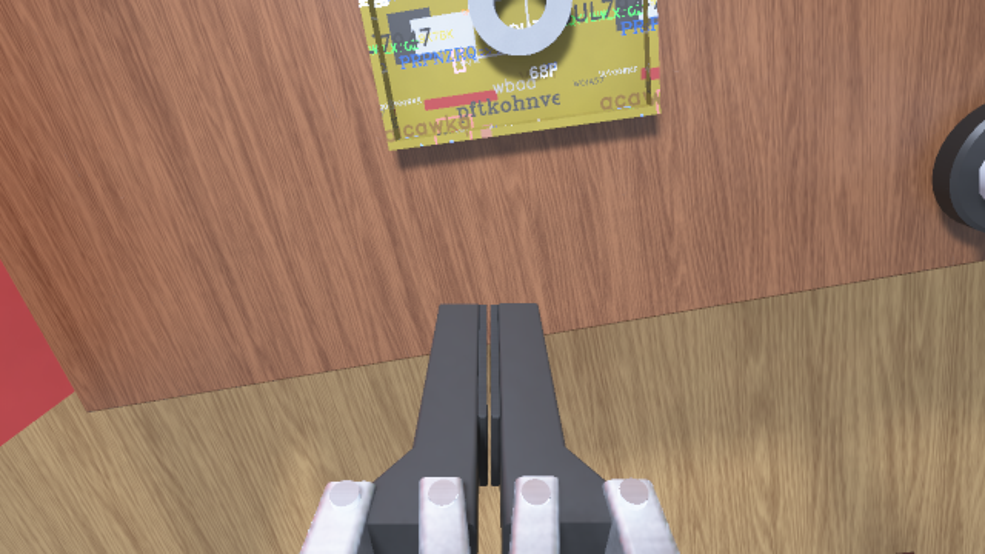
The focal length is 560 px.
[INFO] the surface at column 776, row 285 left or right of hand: right
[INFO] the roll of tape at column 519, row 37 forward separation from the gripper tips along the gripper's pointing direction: 26.2 cm
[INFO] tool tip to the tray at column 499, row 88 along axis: 27.4 cm
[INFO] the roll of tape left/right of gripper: right
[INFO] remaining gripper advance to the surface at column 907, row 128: 25.2 cm
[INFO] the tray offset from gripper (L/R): right by 0.8 cm
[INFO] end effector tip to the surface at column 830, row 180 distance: 34.9 cm
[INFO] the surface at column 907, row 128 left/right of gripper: right
